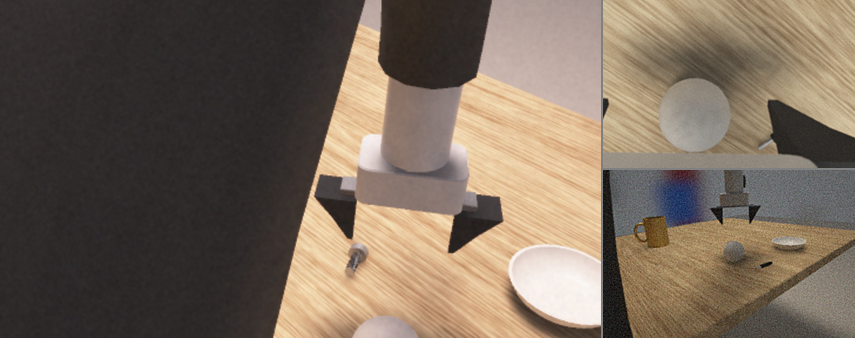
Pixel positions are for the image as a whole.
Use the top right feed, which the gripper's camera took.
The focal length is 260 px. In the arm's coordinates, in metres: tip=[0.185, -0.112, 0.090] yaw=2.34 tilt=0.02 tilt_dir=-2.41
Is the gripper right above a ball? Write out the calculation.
Ball: at (694, 115)
Where the gripper would land: (696, 34)
Gap right in the picture ≈ 0.001 m
Gap up in the picture ≈ -0.040 m
Picture right, in the arm's axes = (cos(yaw), sin(yaw)) = (cos(2.34), sin(2.34)) = (-0.696, 0.718)
Picture up, in the arm's axes = (-sin(yaw), cos(yaw)) = (-0.718, -0.696)
Move = gap right × picture right + gap up × picture up = 0.001 × (-0.696, 0.718) + (-0.040) × (-0.718, -0.696) = (0.028, 0.029) m
New position = tip + move = (0.185, -0.112) + (0.028, 0.029) = (0.213, -0.083) m
Distance to move = √(0.028² + 0.029²) = 0.040 m
Lined up (within 0.02 m)? 0.040 ≥ 0.02, so no
